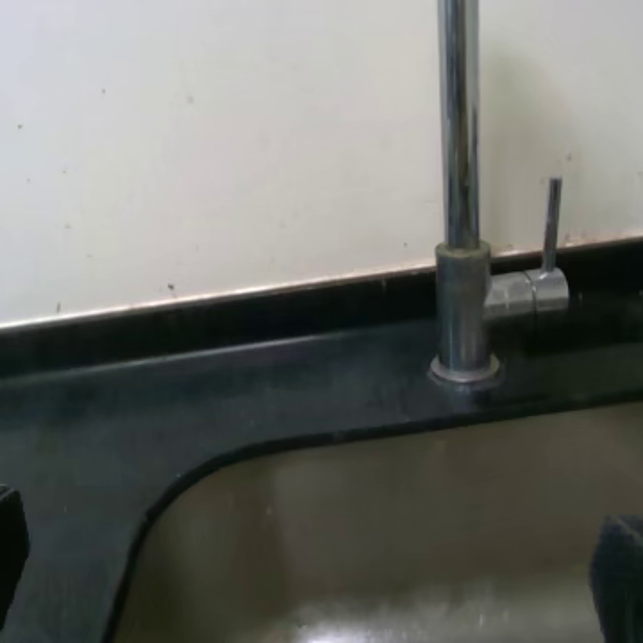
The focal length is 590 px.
Prompt: Relative to the gripper, how far over to the left or right is the faucet at (458, 197)?
Response: Something like 3.6 inches to the right.

Prompt: how much further does the gripper need to advance to be level with the faucet at (458, 197)
Response: Approximately 12.0 inches.

